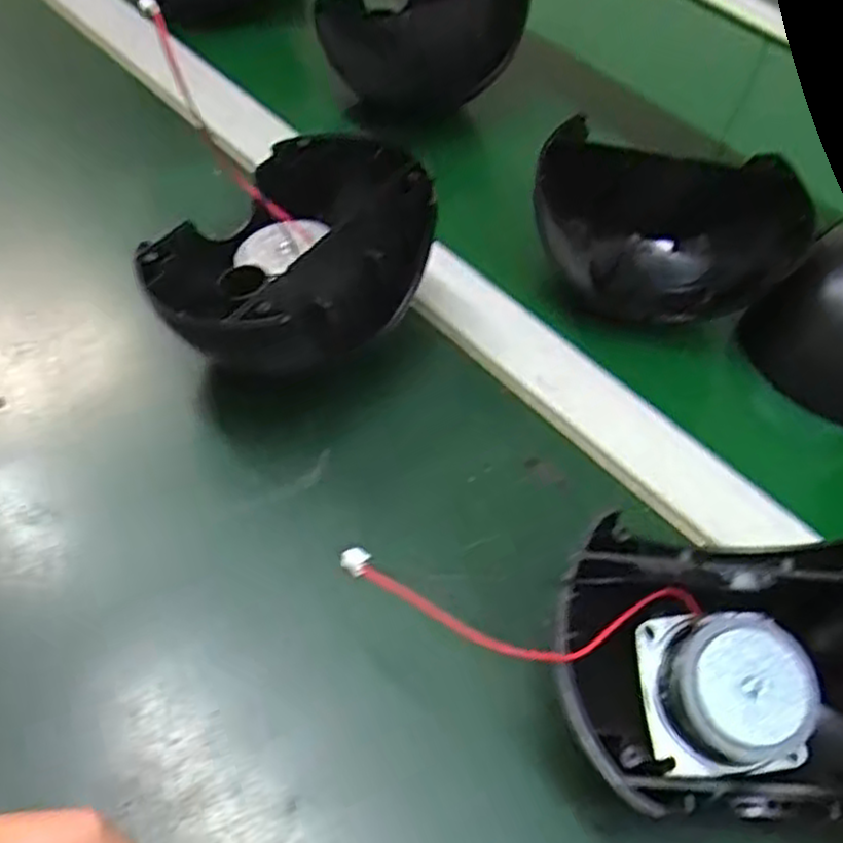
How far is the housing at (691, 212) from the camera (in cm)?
38.9
